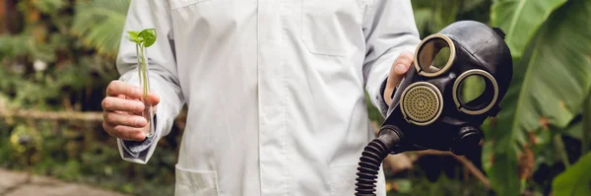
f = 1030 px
The length of the green seedling @ column 143, row 68 is about 0.17 m.
The green seedling @ column 143, row 68 lies at roughly 1.71 m from the camera.
